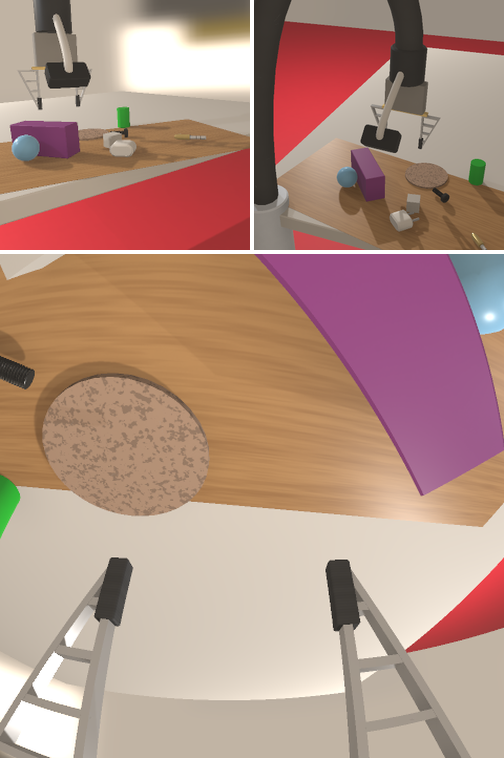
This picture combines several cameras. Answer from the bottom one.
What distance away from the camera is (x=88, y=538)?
211 millimetres

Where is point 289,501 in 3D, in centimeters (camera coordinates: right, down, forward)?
(2.2, -0.3, 18.6)

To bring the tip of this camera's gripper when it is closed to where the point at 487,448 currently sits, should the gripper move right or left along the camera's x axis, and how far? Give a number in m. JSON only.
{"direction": "right", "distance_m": 0.091}

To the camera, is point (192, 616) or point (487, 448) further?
point (192, 616)

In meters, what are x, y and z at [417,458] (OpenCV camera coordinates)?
(0.053, -0.015, 0.092)

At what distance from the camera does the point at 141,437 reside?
0.471ft

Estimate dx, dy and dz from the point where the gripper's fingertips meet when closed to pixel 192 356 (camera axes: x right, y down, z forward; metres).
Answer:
(-0.015, -0.083, 0.009)

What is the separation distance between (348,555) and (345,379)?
0.480 feet

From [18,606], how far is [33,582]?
0.113 m

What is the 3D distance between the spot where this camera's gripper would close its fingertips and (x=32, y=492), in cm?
15.4

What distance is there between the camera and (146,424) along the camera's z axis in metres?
0.138

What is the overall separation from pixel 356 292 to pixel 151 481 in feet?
0.454

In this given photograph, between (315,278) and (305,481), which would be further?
(305,481)

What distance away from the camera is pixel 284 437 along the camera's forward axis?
15.1 centimetres

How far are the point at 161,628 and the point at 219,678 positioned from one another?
31.8 cm

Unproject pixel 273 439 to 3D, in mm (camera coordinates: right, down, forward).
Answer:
(11, -33, 152)

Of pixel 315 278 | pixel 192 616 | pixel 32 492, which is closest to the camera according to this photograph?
pixel 315 278

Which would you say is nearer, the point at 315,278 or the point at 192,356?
the point at 315,278

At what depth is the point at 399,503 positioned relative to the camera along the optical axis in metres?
0.190

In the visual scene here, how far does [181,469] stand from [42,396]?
0.271 ft

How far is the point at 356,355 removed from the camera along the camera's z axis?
67 mm

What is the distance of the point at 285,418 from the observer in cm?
14.3

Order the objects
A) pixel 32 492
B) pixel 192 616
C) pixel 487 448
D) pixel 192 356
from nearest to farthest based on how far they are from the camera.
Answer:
pixel 487 448 < pixel 192 356 < pixel 32 492 < pixel 192 616

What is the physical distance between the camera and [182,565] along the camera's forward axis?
0.238 metres

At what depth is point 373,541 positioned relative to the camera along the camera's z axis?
22.1 cm

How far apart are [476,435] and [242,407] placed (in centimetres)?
9.7

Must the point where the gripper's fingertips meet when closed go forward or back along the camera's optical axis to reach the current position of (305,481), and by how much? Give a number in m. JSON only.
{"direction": "forward", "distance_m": 0.064}
